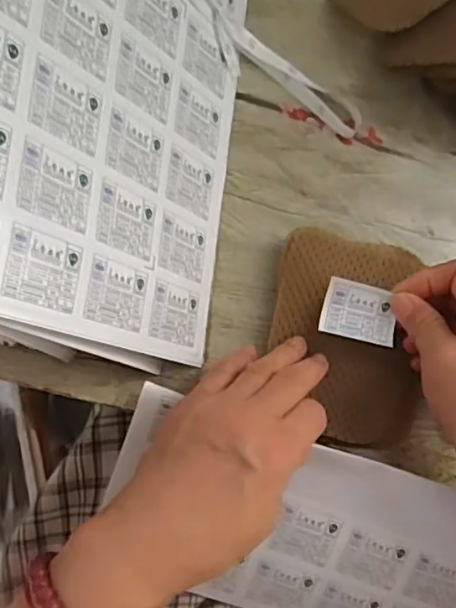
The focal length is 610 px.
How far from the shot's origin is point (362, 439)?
362 millimetres

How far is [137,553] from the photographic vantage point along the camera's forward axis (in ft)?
0.88

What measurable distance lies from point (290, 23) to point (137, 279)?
22.3 centimetres

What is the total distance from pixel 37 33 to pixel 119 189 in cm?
7.7

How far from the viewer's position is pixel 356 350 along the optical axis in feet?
1.22

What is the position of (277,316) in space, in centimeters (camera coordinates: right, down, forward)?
(3.2, 1.0, 37.6)

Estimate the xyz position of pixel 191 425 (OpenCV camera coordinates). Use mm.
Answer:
(-17, 62, 298)

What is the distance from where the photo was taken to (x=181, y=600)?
366 mm

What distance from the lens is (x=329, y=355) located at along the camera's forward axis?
0.37 m

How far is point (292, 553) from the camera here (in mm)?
355

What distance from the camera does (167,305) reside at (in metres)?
0.36

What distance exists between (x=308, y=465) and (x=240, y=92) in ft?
0.82

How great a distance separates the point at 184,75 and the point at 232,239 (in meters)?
0.10

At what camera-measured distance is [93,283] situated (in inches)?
12.41

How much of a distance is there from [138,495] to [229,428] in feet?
0.17

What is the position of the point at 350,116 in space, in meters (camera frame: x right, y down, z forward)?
(0.085, -0.124, 0.426)

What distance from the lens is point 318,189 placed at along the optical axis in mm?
415
